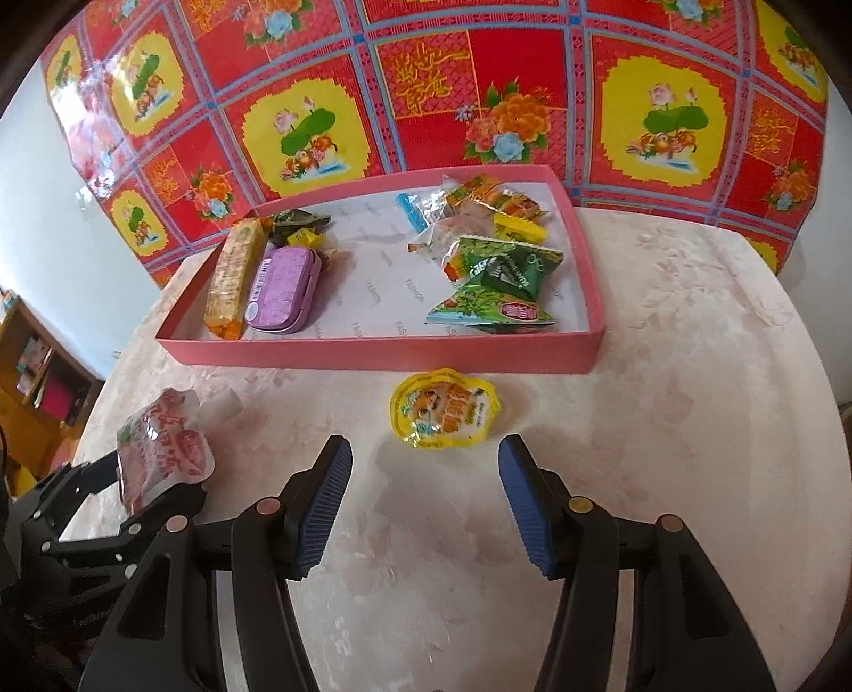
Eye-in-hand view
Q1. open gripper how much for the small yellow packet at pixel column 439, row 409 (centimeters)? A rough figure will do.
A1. The small yellow packet at pixel column 439, row 409 is approximately 5 cm in width.

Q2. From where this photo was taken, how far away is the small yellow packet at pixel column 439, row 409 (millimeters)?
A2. The small yellow packet at pixel column 439, row 409 has a depth from the camera of 126 mm.

